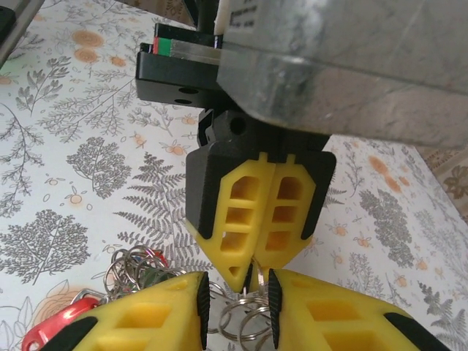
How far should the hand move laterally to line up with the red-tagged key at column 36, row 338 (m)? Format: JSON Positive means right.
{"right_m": -0.12}

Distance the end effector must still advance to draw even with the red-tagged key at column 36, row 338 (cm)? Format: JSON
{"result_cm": 5}

